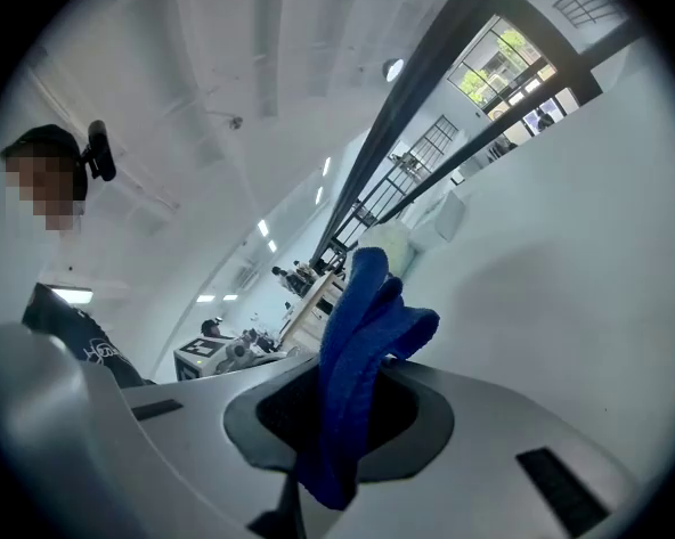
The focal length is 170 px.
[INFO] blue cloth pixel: (359, 360)
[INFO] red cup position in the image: Red cup not found
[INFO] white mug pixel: Not visible
